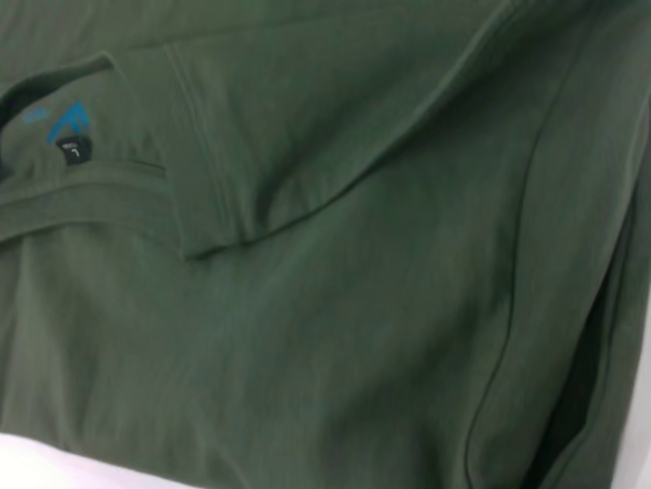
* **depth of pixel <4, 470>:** 299 millimetres
